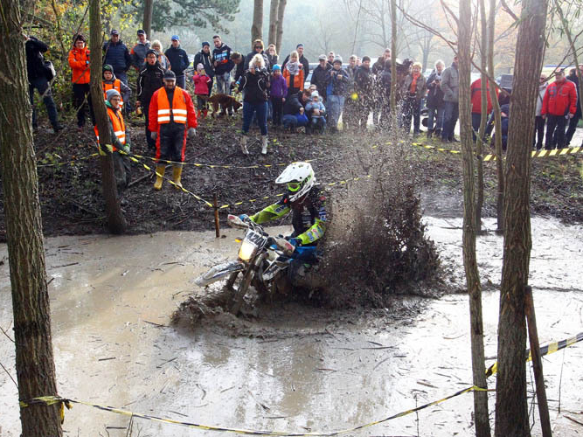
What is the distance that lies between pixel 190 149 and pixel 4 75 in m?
9.65

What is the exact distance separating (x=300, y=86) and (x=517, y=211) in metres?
11.1

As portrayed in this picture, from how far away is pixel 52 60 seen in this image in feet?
47.6

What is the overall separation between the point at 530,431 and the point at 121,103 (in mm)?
8621

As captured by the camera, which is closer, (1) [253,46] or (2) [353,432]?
(2) [353,432]

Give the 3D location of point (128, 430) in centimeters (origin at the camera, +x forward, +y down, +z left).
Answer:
(410, 165, 127)

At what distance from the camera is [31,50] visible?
36.3 feet

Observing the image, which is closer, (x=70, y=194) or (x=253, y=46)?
(x=70, y=194)

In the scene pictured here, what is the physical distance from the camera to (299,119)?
13.8m

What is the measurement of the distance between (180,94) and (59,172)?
10.1 feet

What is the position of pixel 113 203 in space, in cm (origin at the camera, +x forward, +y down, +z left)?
(915, -27, 310)

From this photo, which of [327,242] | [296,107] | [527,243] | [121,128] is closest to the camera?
[527,243]

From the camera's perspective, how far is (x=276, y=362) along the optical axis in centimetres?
539

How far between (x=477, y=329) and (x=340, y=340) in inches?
94.2

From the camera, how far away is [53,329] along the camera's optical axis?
599cm

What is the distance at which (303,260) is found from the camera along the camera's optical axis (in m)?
6.69

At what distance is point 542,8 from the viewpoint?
10.5ft

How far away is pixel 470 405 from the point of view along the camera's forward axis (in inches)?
181

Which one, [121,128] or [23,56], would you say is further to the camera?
[121,128]

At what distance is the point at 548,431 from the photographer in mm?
3704

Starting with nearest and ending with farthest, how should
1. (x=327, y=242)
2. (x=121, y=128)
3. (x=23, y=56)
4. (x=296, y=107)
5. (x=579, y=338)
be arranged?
(x=23, y=56) → (x=579, y=338) → (x=327, y=242) → (x=121, y=128) → (x=296, y=107)

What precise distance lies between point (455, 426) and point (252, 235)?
9.48 feet

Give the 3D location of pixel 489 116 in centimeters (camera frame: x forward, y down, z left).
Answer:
(1452, -278, -541)
